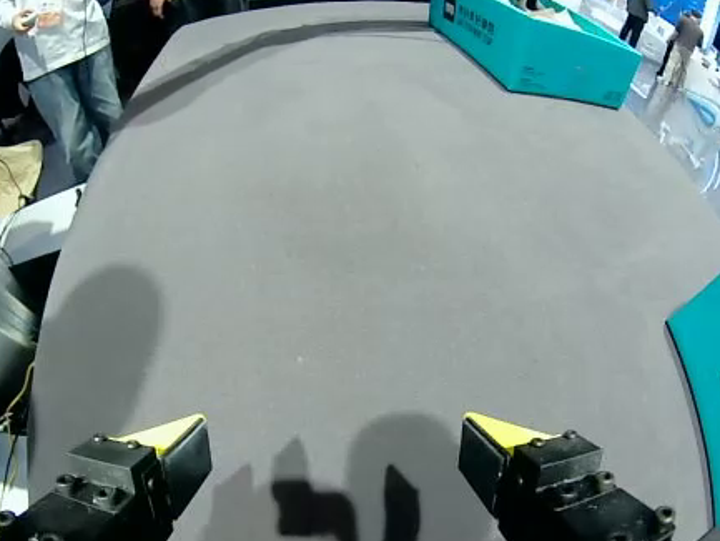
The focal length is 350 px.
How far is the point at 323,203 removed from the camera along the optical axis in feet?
1.046

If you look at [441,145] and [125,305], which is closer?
[125,305]

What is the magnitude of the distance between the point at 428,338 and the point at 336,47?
0.555m

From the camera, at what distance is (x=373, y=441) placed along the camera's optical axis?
0.674 feet

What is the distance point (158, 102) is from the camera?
451mm

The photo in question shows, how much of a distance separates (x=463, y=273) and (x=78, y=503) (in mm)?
281

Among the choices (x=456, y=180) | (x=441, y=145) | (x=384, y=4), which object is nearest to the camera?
(x=456, y=180)

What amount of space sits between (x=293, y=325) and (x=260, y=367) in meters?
0.039

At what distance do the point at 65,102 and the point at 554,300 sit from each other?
1451mm

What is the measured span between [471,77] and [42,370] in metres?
0.684

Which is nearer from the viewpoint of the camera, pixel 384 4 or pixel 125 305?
pixel 125 305

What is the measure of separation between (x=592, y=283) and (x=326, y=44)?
1.924ft

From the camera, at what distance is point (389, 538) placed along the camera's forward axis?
16.9 cm

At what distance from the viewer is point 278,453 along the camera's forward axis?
0.198 metres

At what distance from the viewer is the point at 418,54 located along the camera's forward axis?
546 millimetres

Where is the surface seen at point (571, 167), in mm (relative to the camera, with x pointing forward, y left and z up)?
(379, -270, 135)

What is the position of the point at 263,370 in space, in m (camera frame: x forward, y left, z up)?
(0.230, 0.066, -0.068)

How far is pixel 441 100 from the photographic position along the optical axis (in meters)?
0.441

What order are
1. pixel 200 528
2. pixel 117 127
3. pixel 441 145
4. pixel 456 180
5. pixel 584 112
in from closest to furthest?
pixel 200 528
pixel 456 180
pixel 441 145
pixel 117 127
pixel 584 112

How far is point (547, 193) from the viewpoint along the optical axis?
344 millimetres

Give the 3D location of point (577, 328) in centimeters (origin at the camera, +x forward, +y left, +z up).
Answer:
(25.4, -18.5, -4.5)

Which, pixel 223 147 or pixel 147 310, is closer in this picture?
pixel 147 310

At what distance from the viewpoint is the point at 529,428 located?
21.0cm
